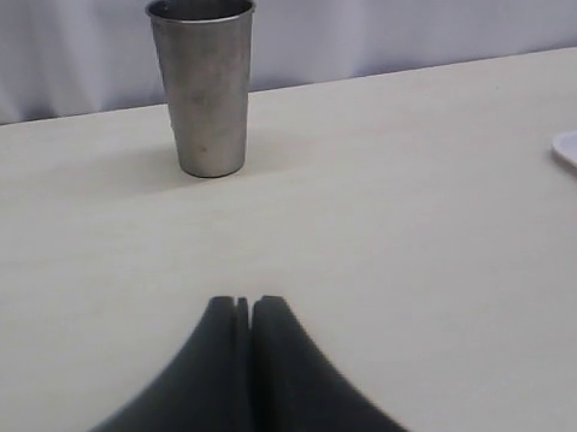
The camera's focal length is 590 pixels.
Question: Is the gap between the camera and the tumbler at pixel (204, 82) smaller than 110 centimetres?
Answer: Yes.

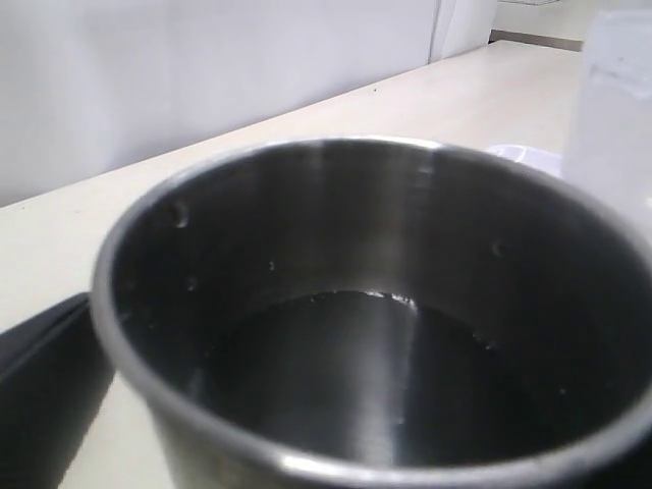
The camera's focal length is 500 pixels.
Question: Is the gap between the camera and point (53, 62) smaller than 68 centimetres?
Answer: Yes.

